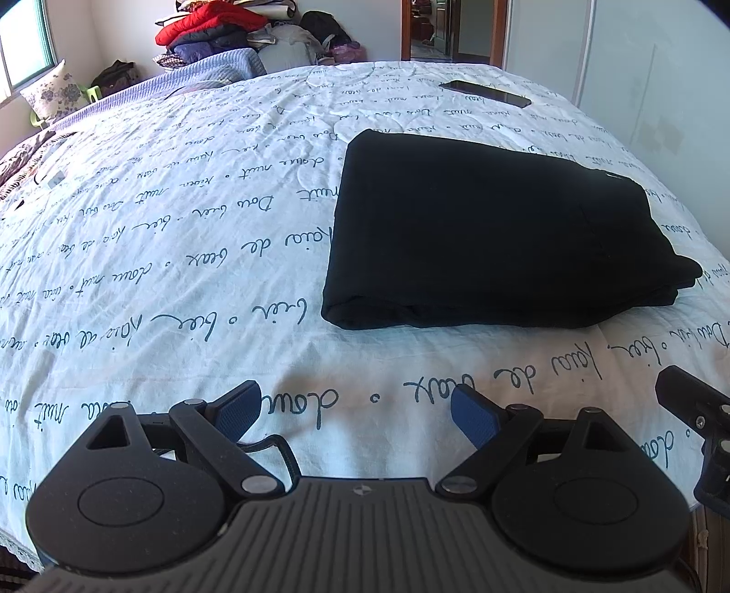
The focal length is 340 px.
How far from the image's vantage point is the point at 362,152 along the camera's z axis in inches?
11.61

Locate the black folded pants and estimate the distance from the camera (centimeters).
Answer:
[493, 237], 20.6 centimeters

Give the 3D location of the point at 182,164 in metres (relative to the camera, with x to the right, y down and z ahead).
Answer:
(-0.223, -0.177, 0.353)

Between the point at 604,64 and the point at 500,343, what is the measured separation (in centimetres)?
98.8

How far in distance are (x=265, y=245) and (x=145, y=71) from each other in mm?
3025

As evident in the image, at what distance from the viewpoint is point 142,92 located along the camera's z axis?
0.968 m

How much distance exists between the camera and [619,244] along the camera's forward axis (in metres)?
0.197

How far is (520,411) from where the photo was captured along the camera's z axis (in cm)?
9.4

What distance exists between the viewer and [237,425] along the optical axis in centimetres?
11.2

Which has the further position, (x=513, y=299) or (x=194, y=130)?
(x=194, y=130)

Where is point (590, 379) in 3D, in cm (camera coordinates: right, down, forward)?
(12.7, 4.0, 15.4)

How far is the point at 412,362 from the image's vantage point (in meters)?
0.174

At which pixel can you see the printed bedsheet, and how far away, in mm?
(183,256), 240 mm

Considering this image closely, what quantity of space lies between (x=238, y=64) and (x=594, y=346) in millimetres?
1342

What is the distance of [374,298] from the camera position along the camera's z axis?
0.590 feet

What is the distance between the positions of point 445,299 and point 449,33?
4.265 meters

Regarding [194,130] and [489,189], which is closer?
[489,189]

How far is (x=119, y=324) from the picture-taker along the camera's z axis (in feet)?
0.648

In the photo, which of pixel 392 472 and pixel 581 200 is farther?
pixel 581 200
